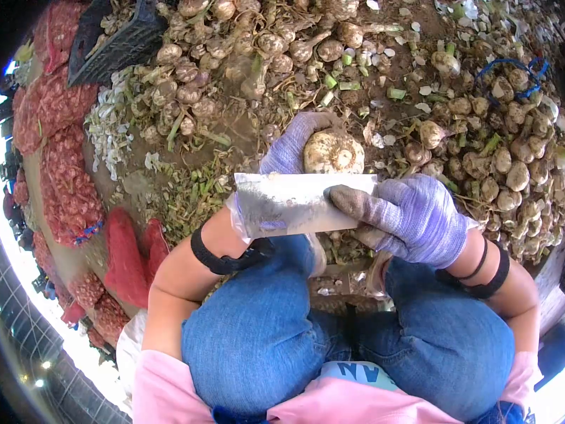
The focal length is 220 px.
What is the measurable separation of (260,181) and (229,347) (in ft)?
0.434

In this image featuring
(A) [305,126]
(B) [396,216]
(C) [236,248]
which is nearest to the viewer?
(B) [396,216]

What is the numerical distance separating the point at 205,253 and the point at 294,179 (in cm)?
13.8

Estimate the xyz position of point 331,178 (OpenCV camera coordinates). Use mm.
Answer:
(40, -28, 176)

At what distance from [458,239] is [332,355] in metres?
0.276

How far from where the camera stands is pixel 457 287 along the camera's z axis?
190 millimetres

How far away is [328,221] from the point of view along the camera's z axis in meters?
0.176

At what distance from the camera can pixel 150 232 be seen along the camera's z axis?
2.301ft

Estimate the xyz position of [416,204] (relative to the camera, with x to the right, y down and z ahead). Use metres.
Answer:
(0.114, -0.006, 0.159)

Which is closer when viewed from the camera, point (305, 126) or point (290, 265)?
point (305, 126)

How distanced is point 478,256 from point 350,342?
26.6 centimetres

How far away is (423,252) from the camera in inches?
6.57

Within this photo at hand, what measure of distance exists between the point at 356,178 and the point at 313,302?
377 millimetres

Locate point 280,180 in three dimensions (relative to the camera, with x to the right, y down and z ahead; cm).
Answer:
(-0.2, -2.4, 16.5)

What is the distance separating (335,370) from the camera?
17.0 cm

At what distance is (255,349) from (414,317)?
0.186 meters

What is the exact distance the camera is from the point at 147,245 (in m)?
0.707

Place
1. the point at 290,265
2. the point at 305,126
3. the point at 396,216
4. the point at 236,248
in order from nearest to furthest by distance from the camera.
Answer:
1. the point at 396,216
2. the point at 305,126
3. the point at 236,248
4. the point at 290,265

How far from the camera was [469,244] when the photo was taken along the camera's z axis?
161mm

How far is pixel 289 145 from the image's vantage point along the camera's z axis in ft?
0.598

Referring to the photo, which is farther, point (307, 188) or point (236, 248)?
point (236, 248)

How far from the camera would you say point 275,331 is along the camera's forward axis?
16.7 centimetres
